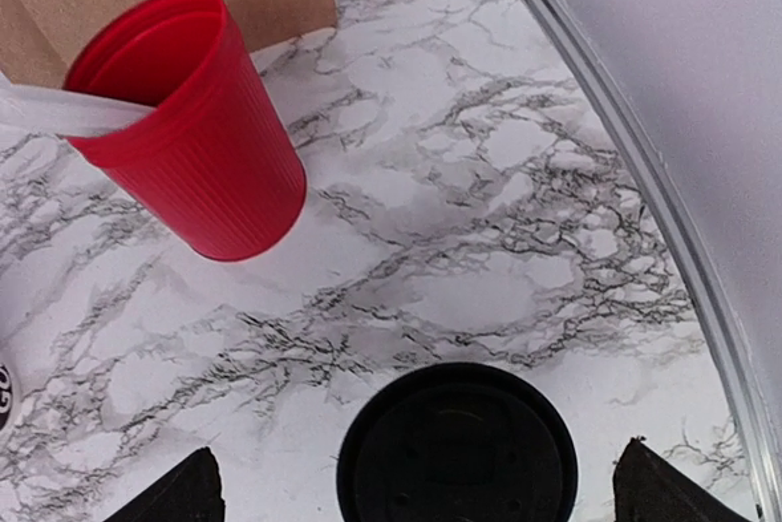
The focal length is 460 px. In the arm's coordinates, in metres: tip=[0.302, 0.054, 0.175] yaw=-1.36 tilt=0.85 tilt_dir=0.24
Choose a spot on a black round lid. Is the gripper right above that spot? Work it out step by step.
Black round lid: pixel (458, 466)
Going straight down, the gripper lands at: (423, 464)
Error right in the image: about 0.012 m
Error up in the image: about -0.001 m
Image right, in the arm's axes = (cos(yaw), sin(yaw)) = (cos(-1.36), sin(-1.36)) = (0.209, -0.978)
Image up, in the arm's axes = (-sin(yaw), cos(yaw)) = (0.978, 0.209)
Move = error right * image right + error up * image up = 0.012 * (0.209, -0.978) + (-0.001) * (0.978, 0.209) = (0.002, -0.012) m
New position = tip + move = (0.302, 0.054) + (0.002, -0.012) = (0.304, 0.042) m
Distance to move = sqrt(0.002^2 + (-0.012)^2) = 0.012 m
Lined up (within 0.02 m)? 0.012 < 0.02, so yes
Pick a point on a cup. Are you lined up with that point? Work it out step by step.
Cup: pixel (210, 161)
Going straight down, the gripper lands at: (423, 464)
Error right in the image: about -0.105 m
Error up in the image: about 0.137 m
Image right, in the arm's axes = (cos(yaw), sin(yaw)) = (cos(-1.36), sin(-1.36)) = (0.209, -0.978)
Image up, in the arm's axes = (-sin(yaw), cos(yaw)) = (0.978, 0.209)
Move = error right * image right + error up * image up = -0.105 * (0.209, -0.978) + 0.137 * (0.978, 0.209) = (0.112, 0.131) m
New position = tip + move = (0.302, 0.054) + (0.112, 0.131) = (0.414, 0.185) m
Distance to move = sqrt(0.112^2 + 0.131^2) = 0.172 m
Lined up (within 0.02 m)? 0.172 >= 0.02, so no
